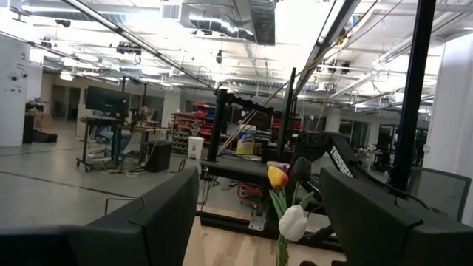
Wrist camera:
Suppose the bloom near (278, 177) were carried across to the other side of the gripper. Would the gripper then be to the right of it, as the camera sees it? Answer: Yes.
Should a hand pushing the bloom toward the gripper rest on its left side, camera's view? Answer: No.
